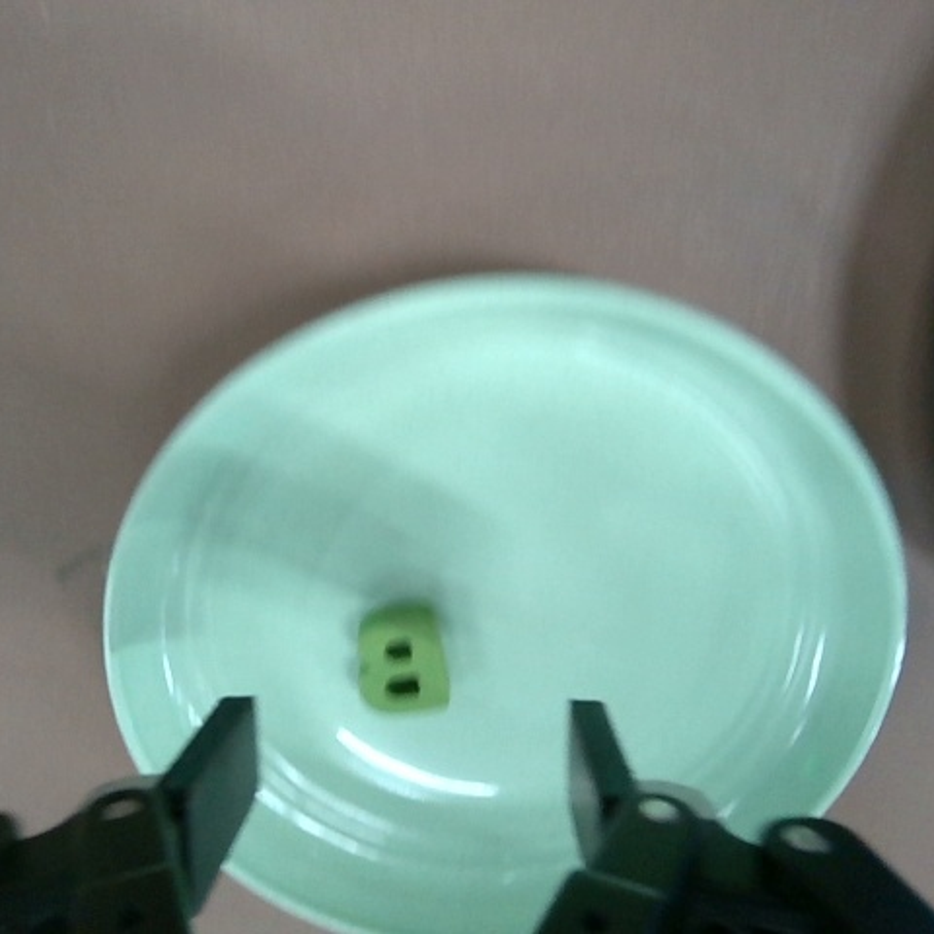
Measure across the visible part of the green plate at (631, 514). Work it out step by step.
True size ≈ 19.1 cm
Opposite edges: (127, 744), (859, 448)
Size in the image = √((859 - 127)² + (744 - 448)²) = 790 px
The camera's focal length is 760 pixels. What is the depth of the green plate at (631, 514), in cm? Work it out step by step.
Depth = focal length · true size / size in the image = 760 · 19.1 / 790 = 18.4 cm
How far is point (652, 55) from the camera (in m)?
0.16
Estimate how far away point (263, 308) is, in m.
0.18
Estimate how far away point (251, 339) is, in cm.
18.2
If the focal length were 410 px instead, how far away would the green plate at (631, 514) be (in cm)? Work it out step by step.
Depth = focal length · true size / size in the image = 410 · 19.1 / 790 = 9.9 cm
